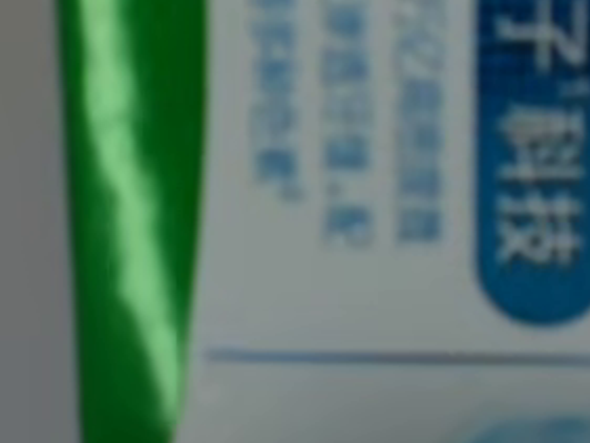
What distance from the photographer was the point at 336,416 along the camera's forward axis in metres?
0.08

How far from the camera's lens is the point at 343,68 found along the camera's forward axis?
2.93 inches

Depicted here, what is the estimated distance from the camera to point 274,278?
76 mm

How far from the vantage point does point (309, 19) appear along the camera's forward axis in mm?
74

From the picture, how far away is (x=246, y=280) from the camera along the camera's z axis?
0.251 ft
